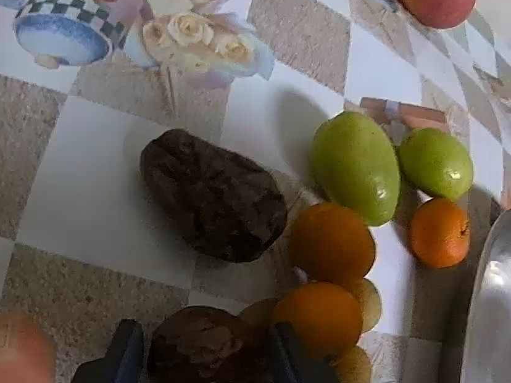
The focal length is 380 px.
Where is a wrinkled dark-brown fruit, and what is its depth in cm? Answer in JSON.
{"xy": [224, 203], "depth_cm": 12.3}
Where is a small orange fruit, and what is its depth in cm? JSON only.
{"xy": [330, 242], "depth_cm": 14.0}
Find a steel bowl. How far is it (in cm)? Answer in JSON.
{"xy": [498, 370], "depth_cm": 22.9}
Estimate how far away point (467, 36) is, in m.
0.320
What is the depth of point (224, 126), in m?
0.164
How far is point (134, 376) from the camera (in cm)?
10.5
